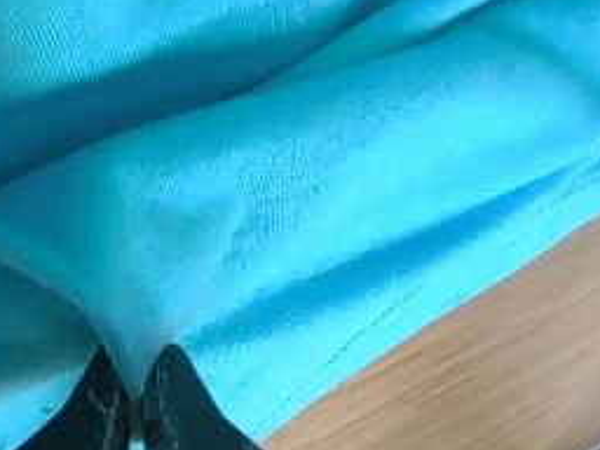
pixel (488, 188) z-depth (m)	0.18
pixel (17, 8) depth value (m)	0.10
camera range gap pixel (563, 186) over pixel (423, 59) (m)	0.05
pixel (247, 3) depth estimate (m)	0.13
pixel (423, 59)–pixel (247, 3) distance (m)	0.04
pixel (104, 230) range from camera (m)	0.12
